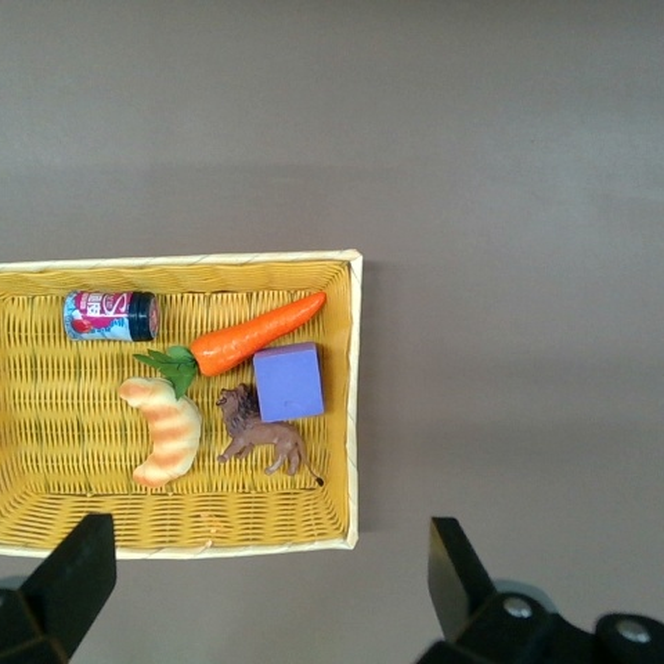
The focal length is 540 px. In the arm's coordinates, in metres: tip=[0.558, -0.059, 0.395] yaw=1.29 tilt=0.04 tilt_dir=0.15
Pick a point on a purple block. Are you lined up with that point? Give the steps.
Purple block: pixel (287, 370)
Spot straight below the gripper: (292, 335)
Error right in the image ~ -0.004 m
Error up in the image ~ -0.025 m
Image right, in the arm's axes = (cos(yaw), sin(yaw)) = (cos(1.29), sin(1.29)) = (0.277, 0.961)
Image up, in the arm's axes = (-sin(yaw), cos(yaw)) = (-0.961, 0.277)
Move = error right * image right + error up * image up = -0.004 * (0.277, 0.961) + (-0.025) * (-0.961, 0.277) = (0.023, -0.011) m
Goal = tip + move = (0.558, -0.059) + (0.023, -0.011) = (0.581, -0.070) m
Length of the move = sqrt(0.023**2 + (-0.011)**2) = 0.025 m
Lined up (within 0.02 m)? 0.025 >= 0.02, so no
